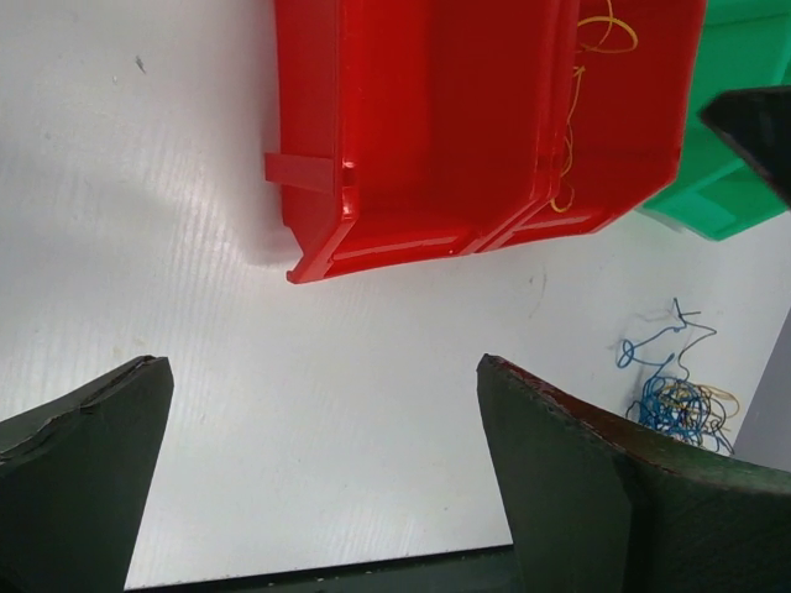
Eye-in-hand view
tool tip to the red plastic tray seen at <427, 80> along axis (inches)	8.6
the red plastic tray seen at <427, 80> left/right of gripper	right
